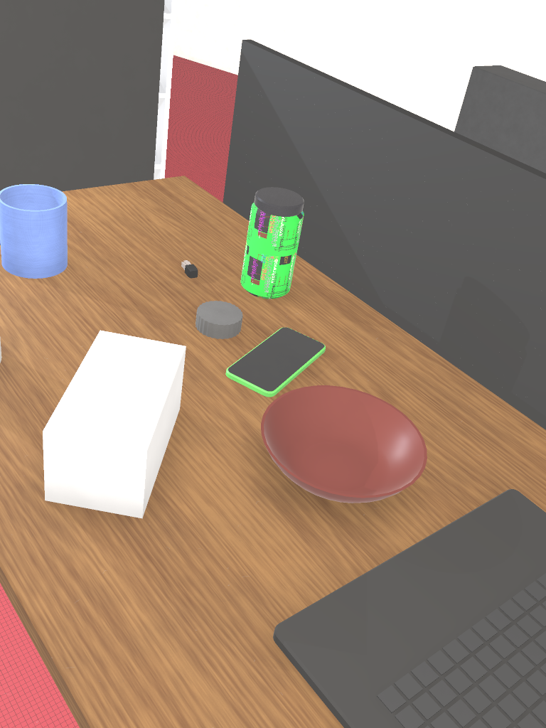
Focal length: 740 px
camera range to the plug at (190, 269):
1062 mm.
camera range to the box at (114, 424):
658 mm.
the phone at (276, 362) camera range:
913 mm.
viewer distance to the bowl at (343, 443):
812 mm.
less depth (the point at (520, 74) vs the point at (456, 699)):
The point at (456, 699).
the point at (327, 141) depth:
1214 mm.
the point at (124, 302) or the point at (475, 608) farther away:
The point at (124, 302).
the point at (475, 227) behind the point at (477, 689) (depth):
449 mm.
